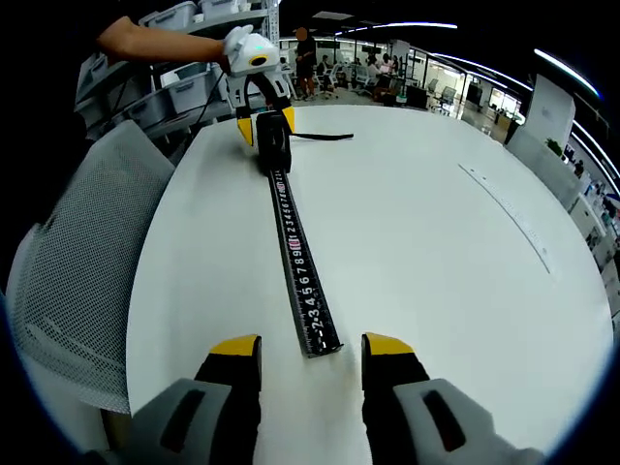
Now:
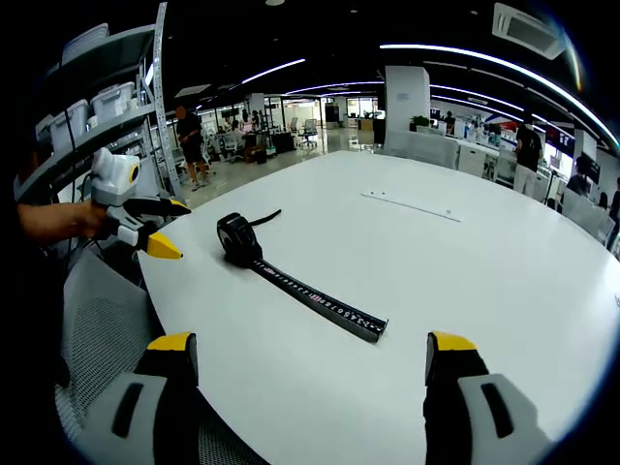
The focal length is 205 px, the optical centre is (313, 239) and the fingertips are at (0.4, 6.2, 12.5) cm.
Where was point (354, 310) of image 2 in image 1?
[319, 292]
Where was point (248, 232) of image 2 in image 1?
[279, 133]
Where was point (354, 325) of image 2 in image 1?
[299, 312]
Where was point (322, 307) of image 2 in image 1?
[288, 260]
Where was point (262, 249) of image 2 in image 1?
[291, 160]
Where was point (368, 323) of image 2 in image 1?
[320, 324]
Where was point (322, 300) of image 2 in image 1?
[297, 252]
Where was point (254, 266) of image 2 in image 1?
[271, 176]
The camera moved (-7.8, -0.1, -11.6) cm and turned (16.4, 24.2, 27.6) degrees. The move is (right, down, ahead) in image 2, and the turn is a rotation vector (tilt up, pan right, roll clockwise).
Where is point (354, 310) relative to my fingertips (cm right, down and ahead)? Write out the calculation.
Same point in image 1: (319, 292)
Lens distortion: small
Without the rotation = (319, 292) rotated by (-16.4, -24.2, -27.6) degrees = (272, 377)
Shift in x = 272 − 354 = -82 px
Pixels from centre = 272 − 313 = -41 px
Depth = (focal length × move right − pixels from centre × move ahead) / shift = (205 × (-7.8) − (-41) × (-11.6)) / (-82) = (-1599 − 475.6) / (-82) = -2074.6 / (-82) = 25.3 cm
Right of the camera ≈ 5.3 cm
Down from the camera ≈ 9.3 cm
From the fingertips = (right, down, depth) − fingertips = (5.3, 9.3, 25.3) − (0.4, 6.2, 12.5) = (4.9, 3.1, 12.8) cm
Would closing now pinch that exact spot? no
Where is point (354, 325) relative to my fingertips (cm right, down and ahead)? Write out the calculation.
Same point in image 1: (299, 312)
Lens distortion: small
Without the rotation = (299, 312) rotated by (-16.4, -24.2, -27.6) degrees = (261, 419)
Shift in y = 419 − 325 = 94 px
Pixels from centre = 419 − 239 = 180 px
Depth = (focal length × move down − pixels from centre × move ahead) / shift = (205 × (-0.1) − 180 × (-11.6)) / 94 = (-20.5 − (-2088)) / 94 = 2067.5 / 94 = 22.0 cm
Right of the camera ≈ 4.7 cm
Down from the camera ≈ 9.9 cm
From the fingertips = (right, down, depth) − fingertips = (4.7, 9.9, 22.0) − (0.4, 6.2, 12.5) = (4.3, 3.7, 9.5) cm
Would closing now pinch that exact spot? no
